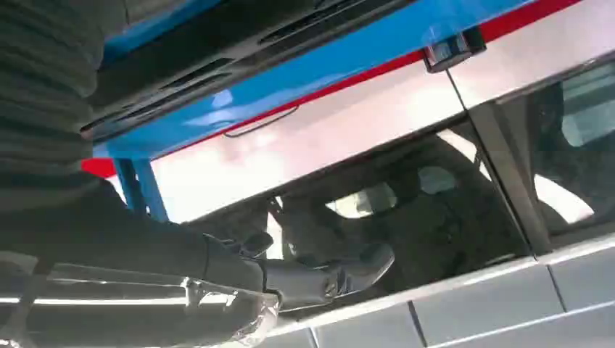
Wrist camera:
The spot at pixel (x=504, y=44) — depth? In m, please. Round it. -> 0.66 metres or so.
